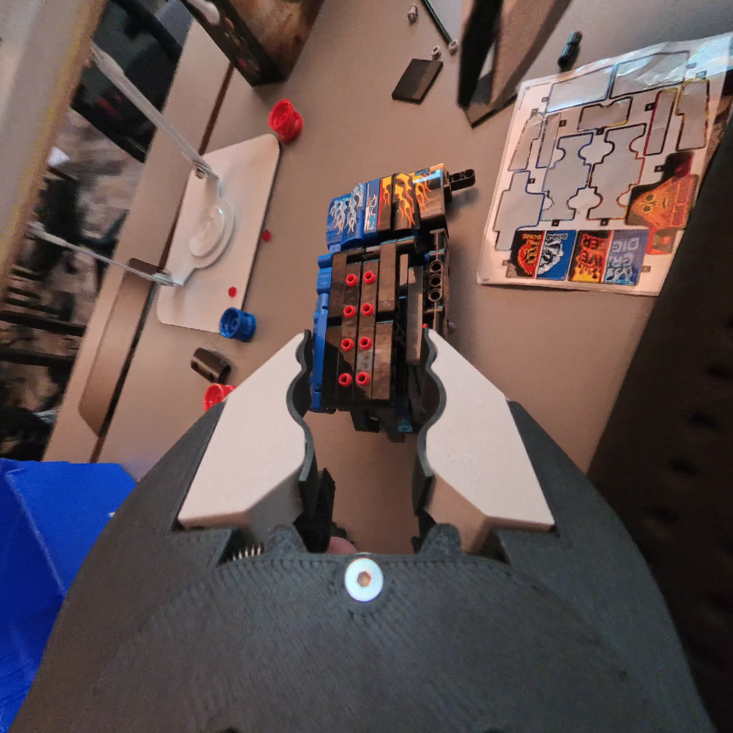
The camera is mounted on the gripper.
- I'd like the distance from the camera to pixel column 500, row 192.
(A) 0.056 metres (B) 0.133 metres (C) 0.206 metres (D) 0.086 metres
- (C)
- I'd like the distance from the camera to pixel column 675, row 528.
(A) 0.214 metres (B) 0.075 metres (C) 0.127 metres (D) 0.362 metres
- (C)
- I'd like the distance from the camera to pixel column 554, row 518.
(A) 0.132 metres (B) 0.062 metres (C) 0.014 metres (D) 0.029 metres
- (B)
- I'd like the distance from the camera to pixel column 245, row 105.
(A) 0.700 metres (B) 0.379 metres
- (B)
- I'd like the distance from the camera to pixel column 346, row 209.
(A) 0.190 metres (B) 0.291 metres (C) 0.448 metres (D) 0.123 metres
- (A)
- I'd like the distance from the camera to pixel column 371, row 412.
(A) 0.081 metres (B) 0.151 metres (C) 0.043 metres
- (B)
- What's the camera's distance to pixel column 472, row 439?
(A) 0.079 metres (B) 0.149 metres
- (A)
